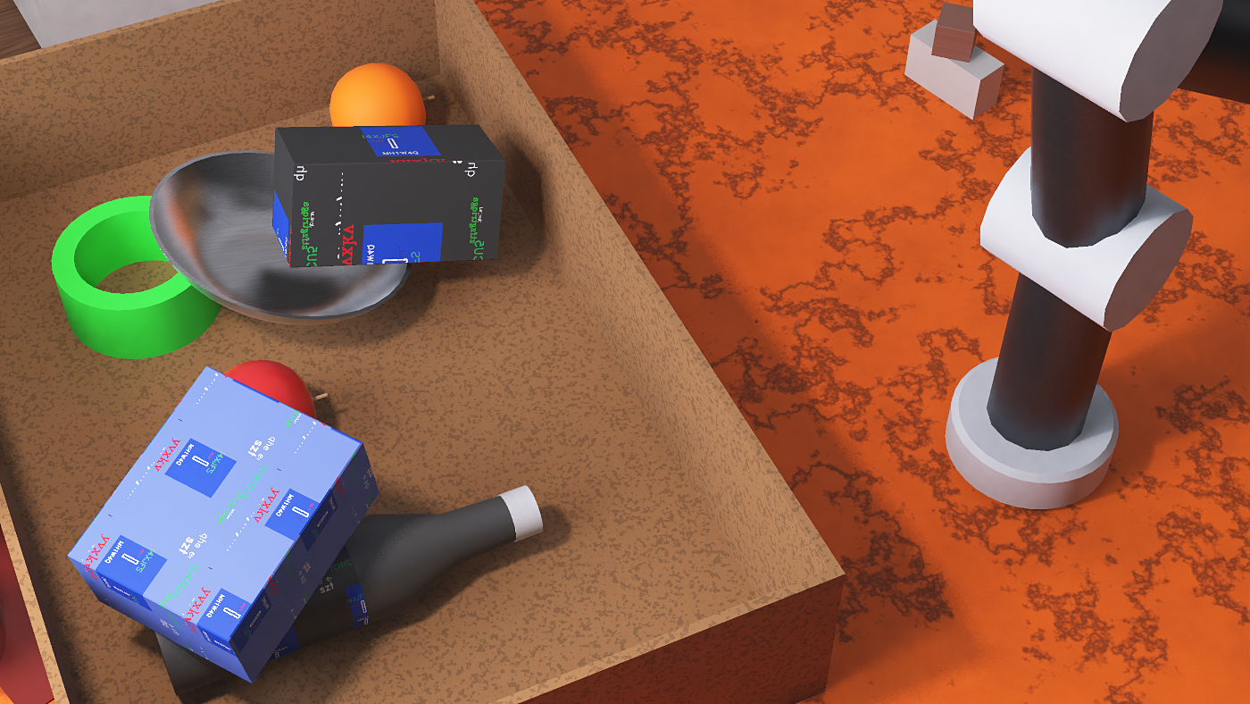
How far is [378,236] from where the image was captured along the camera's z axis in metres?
1.22

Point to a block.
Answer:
[954,76]

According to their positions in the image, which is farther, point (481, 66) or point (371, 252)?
point (481, 66)

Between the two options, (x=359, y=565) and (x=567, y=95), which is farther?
(x=567, y=95)

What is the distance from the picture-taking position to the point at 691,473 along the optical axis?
1.19 m

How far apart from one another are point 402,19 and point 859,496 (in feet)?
1.64

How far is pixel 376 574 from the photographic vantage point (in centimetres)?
109.0

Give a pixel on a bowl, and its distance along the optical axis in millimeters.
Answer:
[245,249], 1268 millimeters

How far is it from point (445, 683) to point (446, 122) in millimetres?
480

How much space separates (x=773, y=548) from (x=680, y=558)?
0.09 metres

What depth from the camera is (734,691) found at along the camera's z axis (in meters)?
1.06

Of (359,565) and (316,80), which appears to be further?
(316,80)

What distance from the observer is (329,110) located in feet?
4.48

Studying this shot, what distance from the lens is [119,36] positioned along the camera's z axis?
51.22 inches

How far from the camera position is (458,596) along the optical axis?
3.748ft

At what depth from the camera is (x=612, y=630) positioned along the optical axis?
1.13 metres

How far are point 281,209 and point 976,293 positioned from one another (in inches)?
18.65

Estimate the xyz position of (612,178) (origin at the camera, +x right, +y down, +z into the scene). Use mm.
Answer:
(-9, -126, 1384)

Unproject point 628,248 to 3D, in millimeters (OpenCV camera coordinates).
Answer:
(2, -63, 1171)
